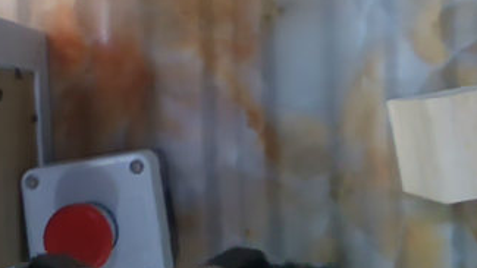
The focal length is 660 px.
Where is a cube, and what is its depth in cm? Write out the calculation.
Location: (464, 126)
Edges: (456, 90), (475, 198)
Size in the image = sqrt((475 - 456)^2 + (198 - 90)^2) = 110 px
Physical size: about 6.2 cm
Depth = focal length * physical size / size in the image = 660 * 6.2 / 110 = 37.2 cm
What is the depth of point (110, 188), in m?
0.35
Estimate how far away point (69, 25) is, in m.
0.43
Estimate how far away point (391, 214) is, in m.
0.43
